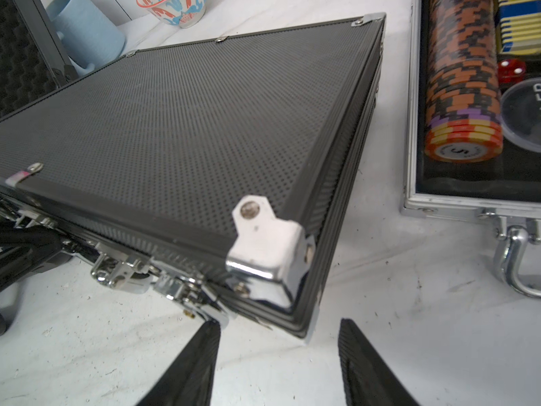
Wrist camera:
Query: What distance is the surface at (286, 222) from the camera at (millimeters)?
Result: 70 mm.
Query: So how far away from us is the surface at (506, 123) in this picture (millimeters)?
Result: 142 mm.
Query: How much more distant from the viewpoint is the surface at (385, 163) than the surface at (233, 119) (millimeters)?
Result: 73 mm.
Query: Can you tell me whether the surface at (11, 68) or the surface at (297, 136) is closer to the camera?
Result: The surface at (297, 136).
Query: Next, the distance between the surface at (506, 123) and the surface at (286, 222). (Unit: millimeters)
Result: 175 mm.
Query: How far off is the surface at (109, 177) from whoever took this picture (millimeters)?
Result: 110 mm.
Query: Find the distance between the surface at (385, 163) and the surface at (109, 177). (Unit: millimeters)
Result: 190 mm.
